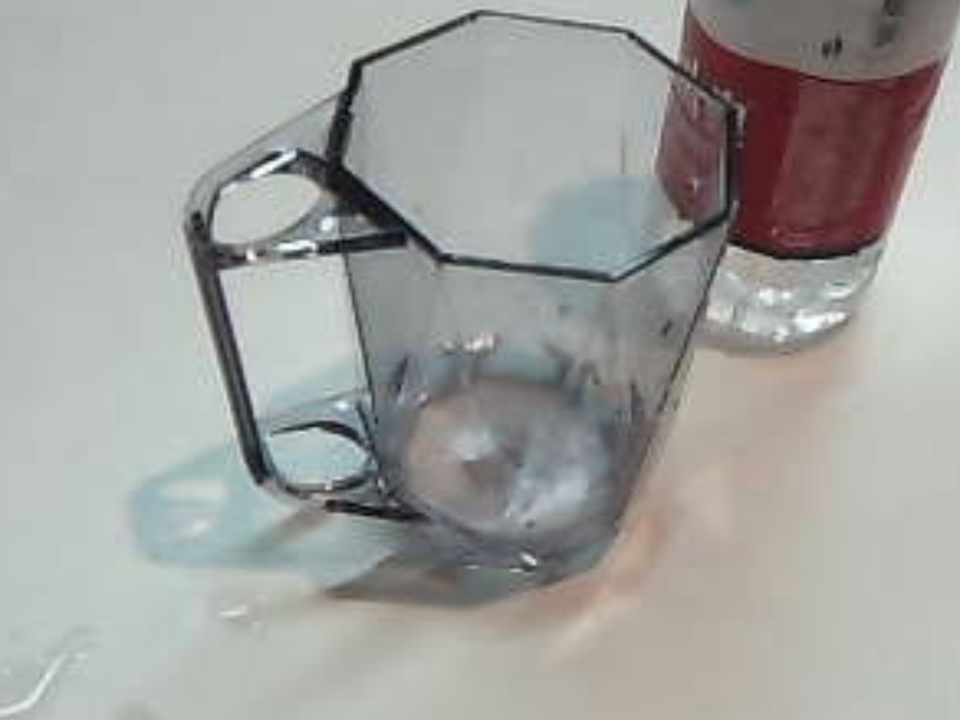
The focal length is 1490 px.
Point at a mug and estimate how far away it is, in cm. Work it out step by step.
Pixel: (517, 172)
Edge pixels: (367, 515), (518, 15)
Apparent size = sqrt((518 - 367)^2 + (515 - 15)^2) = 522 px
Actual size ≈ 11.3 cm
Depth = focal length * actual size / apparent size = 1490 * 11.3 / 522 = 32.3 cm
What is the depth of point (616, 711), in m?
0.330
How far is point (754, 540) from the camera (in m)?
0.364
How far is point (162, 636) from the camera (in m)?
0.328
